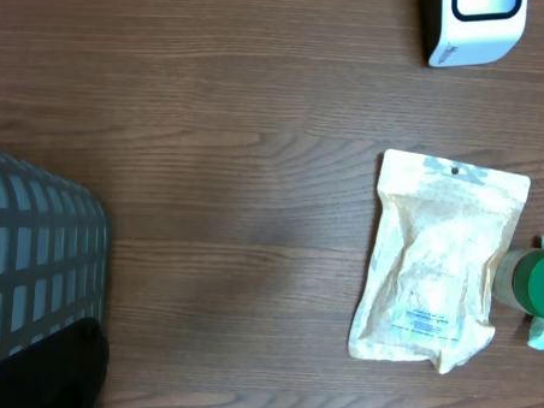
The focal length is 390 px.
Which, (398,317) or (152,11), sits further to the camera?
(152,11)

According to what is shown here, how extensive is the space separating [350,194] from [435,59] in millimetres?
175

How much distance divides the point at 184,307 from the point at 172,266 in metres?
0.046

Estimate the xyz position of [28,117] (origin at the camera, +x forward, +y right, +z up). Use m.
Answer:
(0.441, -0.260, 0.093)

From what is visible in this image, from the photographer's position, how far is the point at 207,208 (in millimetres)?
433

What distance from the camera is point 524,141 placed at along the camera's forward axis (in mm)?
428

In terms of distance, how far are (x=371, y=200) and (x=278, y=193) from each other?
103 mm

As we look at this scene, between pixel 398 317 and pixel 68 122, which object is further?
pixel 68 122

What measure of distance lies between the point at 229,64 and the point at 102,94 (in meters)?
0.141

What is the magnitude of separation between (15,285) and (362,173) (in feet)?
1.068

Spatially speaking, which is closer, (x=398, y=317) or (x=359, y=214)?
(x=398, y=317)

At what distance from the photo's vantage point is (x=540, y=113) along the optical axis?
428 millimetres

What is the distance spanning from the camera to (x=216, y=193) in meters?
0.433

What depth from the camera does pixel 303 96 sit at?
0.435 meters

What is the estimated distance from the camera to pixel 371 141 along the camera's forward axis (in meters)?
0.431

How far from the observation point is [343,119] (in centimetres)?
43.3

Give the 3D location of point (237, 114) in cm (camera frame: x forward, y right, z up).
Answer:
(43.6, -3.7, 9.8)

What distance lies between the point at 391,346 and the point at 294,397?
12.0cm

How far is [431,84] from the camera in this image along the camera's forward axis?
0.432 meters

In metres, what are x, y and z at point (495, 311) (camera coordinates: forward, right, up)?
(0.421, 0.254, -0.122)

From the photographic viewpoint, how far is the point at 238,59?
1.440 ft
